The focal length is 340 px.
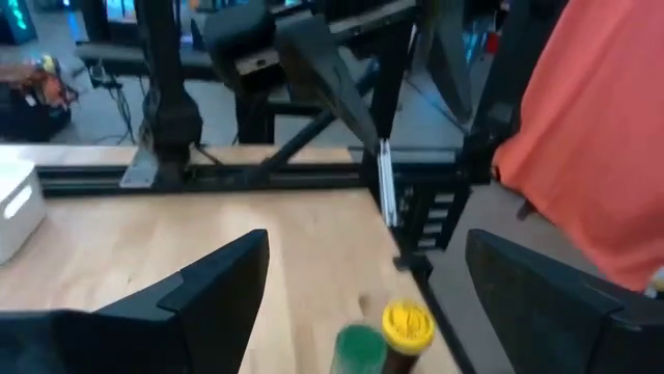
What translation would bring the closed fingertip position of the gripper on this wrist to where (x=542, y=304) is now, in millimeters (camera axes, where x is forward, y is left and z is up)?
(-38, -34, -5)

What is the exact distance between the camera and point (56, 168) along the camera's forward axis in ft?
1.944

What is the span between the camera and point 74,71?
8.987ft

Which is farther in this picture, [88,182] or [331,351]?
[88,182]

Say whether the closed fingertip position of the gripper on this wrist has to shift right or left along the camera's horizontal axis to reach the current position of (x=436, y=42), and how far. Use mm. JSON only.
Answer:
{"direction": "right", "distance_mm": 46}

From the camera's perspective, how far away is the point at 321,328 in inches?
16.15

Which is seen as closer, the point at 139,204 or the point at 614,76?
the point at 139,204

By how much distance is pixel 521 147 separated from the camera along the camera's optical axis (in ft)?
7.193

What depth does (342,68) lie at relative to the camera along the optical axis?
0.178 metres

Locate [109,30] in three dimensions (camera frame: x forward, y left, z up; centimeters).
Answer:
(79.6, 53.9, 38.3)

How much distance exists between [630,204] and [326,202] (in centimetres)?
180.9

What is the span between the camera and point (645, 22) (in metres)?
1.541

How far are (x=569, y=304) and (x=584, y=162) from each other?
2235 mm

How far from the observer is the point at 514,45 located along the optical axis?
2.050ft

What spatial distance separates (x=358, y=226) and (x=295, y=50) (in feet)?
1.403

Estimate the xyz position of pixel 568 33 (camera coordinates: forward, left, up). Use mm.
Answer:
(1845, -1294, 870)

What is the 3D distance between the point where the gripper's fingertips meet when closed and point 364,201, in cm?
53.5

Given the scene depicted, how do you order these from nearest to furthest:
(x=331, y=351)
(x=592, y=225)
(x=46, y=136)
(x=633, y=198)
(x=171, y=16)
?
(x=331, y=351) < (x=171, y=16) < (x=633, y=198) < (x=592, y=225) < (x=46, y=136)

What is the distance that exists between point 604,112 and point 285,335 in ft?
6.778

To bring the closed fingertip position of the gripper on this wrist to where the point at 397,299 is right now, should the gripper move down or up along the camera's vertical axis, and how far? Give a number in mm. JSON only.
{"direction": "down", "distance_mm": 130}

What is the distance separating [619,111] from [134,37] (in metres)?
2.107

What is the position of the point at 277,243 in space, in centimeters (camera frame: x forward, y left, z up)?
(52.2, 8.9, -8.2)

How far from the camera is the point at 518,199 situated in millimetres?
2195

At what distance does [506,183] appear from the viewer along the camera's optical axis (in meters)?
2.333

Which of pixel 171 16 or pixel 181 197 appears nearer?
pixel 171 16

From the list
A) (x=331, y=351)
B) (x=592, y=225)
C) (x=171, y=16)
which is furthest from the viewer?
(x=592, y=225)

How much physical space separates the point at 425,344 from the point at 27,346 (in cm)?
30.5
